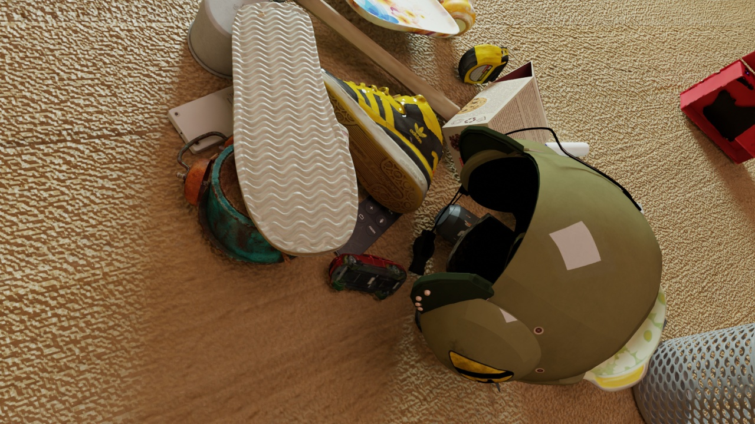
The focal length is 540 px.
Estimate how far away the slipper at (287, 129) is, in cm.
51.1
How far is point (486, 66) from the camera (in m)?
0.778
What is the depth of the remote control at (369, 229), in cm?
64.2
